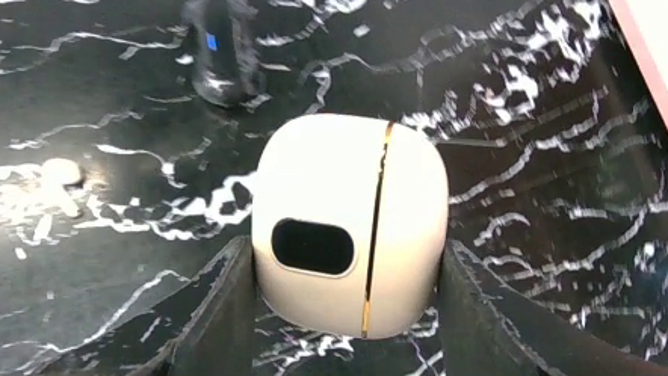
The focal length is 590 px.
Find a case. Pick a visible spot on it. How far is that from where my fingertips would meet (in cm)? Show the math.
Where the fingertips would meet: at (347, 251), depth ≈ 14.9 cm
Case: at (349, 221), depth ≈ 12.8 cm
Forward = object depth - fingertip depth = 12.8 - 14.9 = -2.1 cm
Right of the fingertips ≈ 0.1 cm
Down from the fingertips ≈ -0.9 cm
Distance = √(forward² + right² + down²) = √((-2.1)² + 0.1² + (-0.9)²) = 2.3 cm
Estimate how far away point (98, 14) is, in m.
0.348
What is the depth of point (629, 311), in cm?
37.5
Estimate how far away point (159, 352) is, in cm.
7.8
